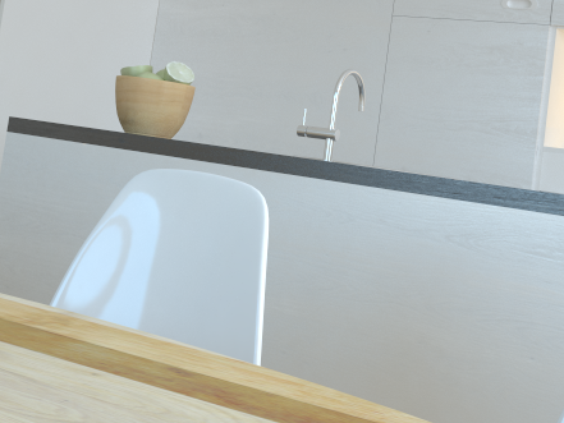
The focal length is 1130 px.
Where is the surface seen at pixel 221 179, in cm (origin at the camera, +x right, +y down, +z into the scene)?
(-9, -5, 177)

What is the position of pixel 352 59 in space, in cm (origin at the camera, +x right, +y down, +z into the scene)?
(28, -59, 441)

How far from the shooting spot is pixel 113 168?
2718mm

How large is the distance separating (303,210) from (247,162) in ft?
0.57

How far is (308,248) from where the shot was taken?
2.47m

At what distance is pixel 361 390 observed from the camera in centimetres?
240

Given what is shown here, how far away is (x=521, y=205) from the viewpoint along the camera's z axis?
7.39 ft

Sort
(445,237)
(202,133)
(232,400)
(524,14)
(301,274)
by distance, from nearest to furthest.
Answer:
1. (232,400)
2. (445,237)
3. (301,274)
4. (524,14)
5. (202,133)

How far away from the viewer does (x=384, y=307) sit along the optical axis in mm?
2382

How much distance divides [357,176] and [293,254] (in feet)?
0.73

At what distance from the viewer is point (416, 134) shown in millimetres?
4281

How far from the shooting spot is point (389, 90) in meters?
4.34

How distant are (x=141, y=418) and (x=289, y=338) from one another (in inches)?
62.9

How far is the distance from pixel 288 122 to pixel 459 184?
7.45 ft

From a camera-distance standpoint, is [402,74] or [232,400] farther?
[402,74]

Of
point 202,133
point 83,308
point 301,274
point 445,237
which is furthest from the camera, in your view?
point 202,133

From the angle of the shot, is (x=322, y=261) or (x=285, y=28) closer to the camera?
(x=322, y=261)

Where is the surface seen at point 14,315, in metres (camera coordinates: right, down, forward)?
(-0.29, 0.11, 1.26)

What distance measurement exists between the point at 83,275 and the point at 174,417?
0.93m

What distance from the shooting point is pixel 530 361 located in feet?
7.36

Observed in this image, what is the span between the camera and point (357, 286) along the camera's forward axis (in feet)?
7.91

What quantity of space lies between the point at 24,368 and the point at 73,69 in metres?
3.54

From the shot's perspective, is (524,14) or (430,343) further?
(524,14)
